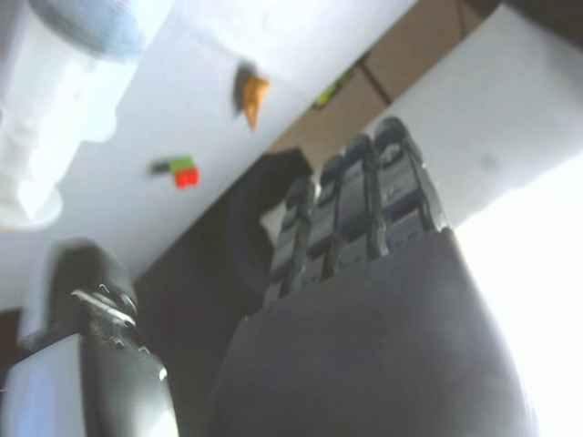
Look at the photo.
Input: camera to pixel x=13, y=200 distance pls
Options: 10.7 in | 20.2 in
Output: 10.7 in
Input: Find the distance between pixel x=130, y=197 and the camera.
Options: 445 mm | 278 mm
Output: 445 mm
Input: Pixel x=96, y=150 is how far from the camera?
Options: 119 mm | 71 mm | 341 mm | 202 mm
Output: 341 mm
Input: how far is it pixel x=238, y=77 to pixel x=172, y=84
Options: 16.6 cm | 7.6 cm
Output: 7.6 cm
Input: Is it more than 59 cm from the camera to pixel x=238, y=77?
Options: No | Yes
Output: No
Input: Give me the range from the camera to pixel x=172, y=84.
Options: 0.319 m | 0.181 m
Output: 0.319 m
